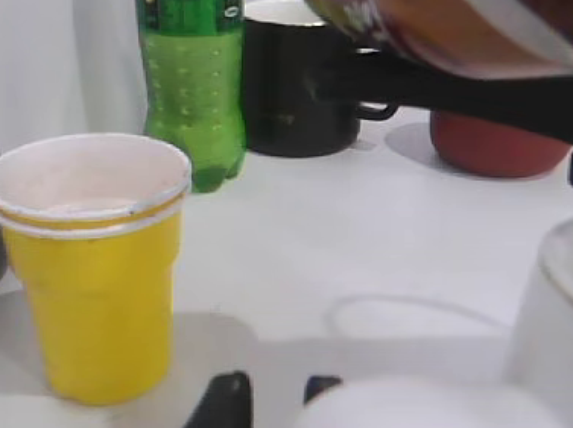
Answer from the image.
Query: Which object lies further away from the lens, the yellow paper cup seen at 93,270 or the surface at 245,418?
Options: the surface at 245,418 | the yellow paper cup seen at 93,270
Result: the yellow paper cup seen at 93,270
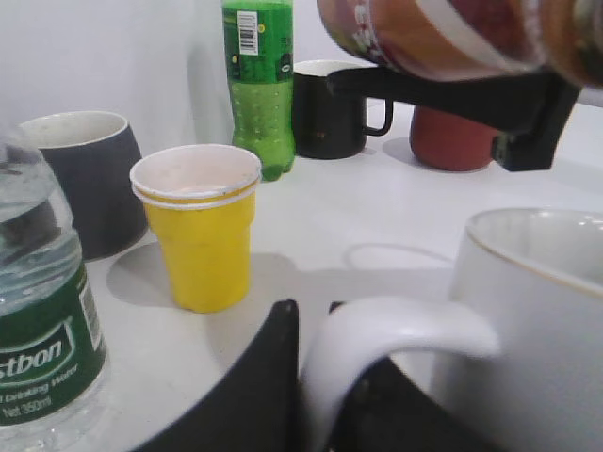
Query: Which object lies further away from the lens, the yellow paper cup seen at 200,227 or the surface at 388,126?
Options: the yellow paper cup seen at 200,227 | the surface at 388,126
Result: the surface at 388,126
